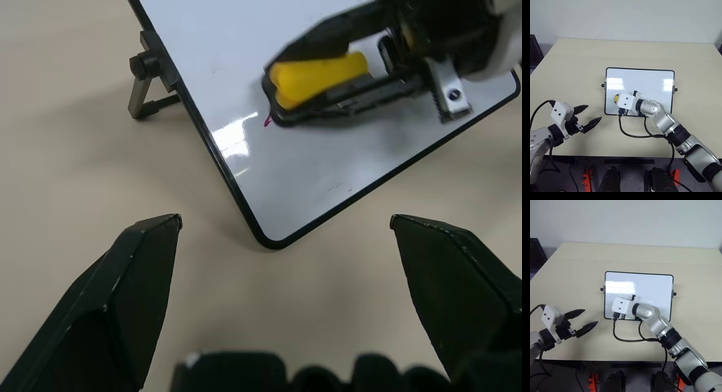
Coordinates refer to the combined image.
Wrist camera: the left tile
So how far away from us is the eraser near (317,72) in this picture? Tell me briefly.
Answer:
Maybe 0.166 meters.
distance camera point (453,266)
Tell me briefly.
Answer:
0.073 meters from the camera.
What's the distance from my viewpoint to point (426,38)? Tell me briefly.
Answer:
Around 0.149 meters.
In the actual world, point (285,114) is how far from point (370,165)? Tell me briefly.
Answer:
Approximately 0.065 meters.
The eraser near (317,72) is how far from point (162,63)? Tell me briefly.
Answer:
The distance is about 0.079 meters.
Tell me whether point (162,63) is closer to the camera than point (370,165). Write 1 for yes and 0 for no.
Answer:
1
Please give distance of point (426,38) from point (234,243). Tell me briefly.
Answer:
Straight line: 0.139 meters.
